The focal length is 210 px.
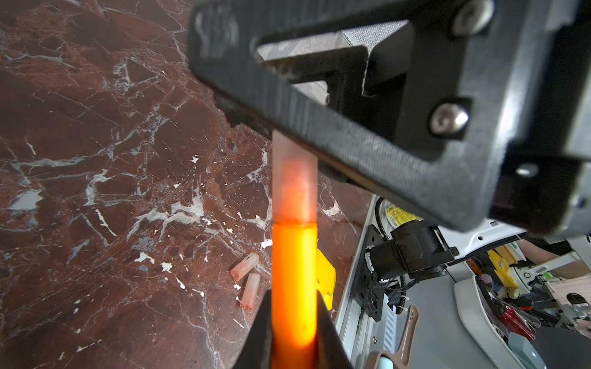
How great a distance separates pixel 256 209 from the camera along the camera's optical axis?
327 millimetres

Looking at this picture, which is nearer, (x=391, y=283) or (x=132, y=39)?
(x=132, y=39)

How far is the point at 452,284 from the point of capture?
0.651 m

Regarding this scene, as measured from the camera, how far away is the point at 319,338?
0.231 feet

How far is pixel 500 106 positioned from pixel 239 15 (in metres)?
0.063

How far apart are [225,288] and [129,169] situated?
172mm

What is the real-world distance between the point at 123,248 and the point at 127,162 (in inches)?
3.82

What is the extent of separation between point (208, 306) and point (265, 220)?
5.28 inches

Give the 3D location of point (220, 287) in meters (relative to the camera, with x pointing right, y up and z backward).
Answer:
(-0.086, -0.112, -0.240)

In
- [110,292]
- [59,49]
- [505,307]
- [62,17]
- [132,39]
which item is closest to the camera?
[110,292]

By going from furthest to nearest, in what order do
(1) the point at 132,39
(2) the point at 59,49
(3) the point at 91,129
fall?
(1) the point at 132,39 → (2) the point at 59,49 → (3) the point at 91,129

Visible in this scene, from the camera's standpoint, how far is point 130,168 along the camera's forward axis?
242 millimetres

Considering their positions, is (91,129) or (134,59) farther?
(134,59)

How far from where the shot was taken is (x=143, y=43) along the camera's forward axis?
0.349m

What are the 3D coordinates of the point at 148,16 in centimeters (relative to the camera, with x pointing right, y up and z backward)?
(-27.5, 29.5, -39.0)

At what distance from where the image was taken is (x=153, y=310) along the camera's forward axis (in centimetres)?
19.5

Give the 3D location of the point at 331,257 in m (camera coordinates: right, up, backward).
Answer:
(0.067, -0.127, -0.379)

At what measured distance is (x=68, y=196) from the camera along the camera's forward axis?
0.197m

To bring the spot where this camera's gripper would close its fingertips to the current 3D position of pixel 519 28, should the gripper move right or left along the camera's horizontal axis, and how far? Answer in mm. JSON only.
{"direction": "right", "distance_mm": 49}

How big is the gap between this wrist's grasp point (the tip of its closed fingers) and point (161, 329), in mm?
174

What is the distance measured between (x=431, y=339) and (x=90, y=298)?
576mm

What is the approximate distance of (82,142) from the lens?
22.5 centimetres

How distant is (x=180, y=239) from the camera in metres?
0.239

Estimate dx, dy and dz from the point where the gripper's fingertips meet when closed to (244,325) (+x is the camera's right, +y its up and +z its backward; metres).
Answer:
(-0.056, -0.101, -0.143)

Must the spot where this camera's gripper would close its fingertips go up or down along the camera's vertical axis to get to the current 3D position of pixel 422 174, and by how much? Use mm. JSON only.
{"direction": "up", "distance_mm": 53}

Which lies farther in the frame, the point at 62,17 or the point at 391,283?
the point at 391,283

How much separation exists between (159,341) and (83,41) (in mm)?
370
